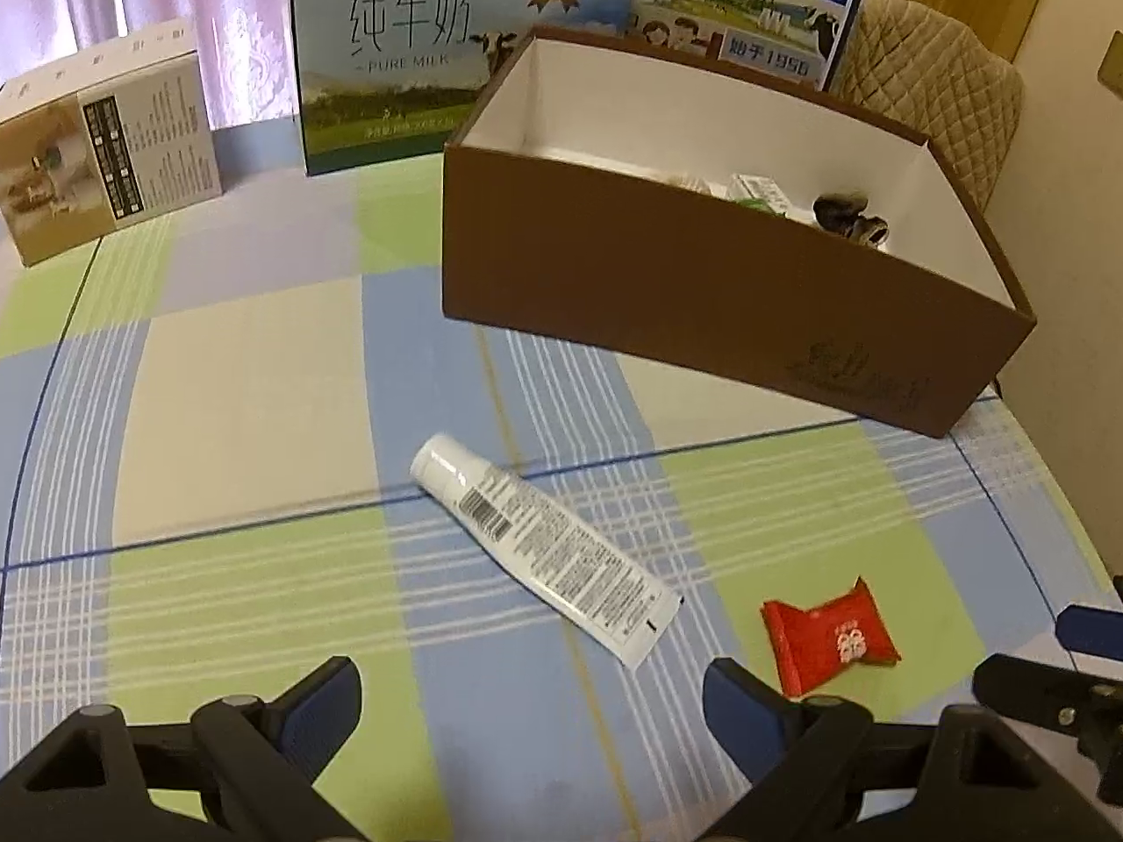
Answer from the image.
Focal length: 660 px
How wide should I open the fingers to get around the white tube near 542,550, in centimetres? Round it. I'd put it at 4 centimetres.
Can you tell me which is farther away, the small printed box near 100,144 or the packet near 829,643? It's the small printed box.
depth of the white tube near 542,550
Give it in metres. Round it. Its depth is about 0.30 metres.
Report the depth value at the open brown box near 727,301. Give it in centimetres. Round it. Close to 33 centimetres.
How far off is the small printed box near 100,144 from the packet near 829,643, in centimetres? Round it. Just about 56 centimetres.
